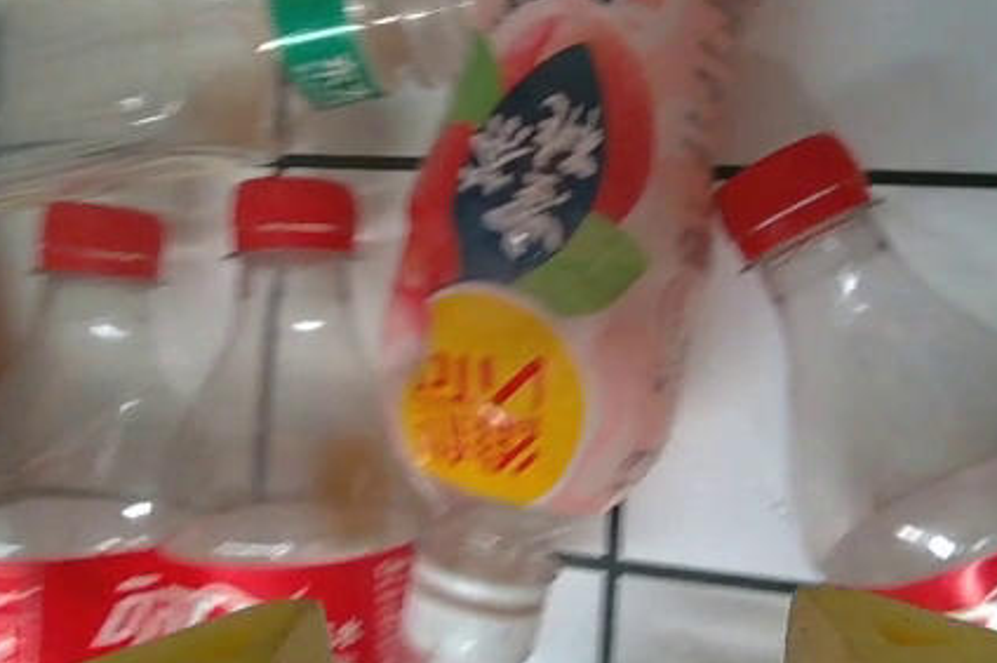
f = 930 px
Measured against the bottle @ x=285, y=490, the red cap @ x=807, y=184 falls to the right in the image.
The red cap @ x=807, y=184 is the target; the vertical direction the bottle @ x=285, y=490 needs to travel in the image is up.
